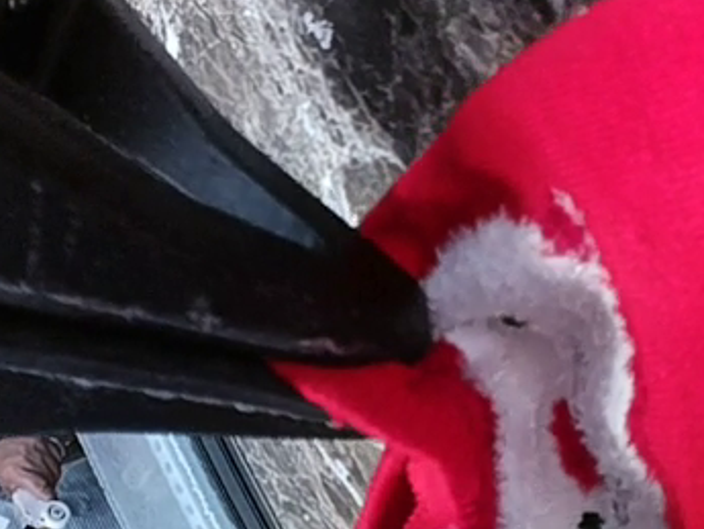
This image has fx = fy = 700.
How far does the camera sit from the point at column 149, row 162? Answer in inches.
3.2 inches.
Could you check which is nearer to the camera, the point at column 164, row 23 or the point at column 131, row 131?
The point at column 131, row 131.
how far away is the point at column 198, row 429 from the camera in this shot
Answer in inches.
2.7 inches.
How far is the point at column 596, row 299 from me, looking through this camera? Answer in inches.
2.7 inches.
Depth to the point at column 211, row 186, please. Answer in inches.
3.1 inches.
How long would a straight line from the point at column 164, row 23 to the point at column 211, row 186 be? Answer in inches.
3.8 inches.
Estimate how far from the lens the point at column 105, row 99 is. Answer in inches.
3.2 inches.
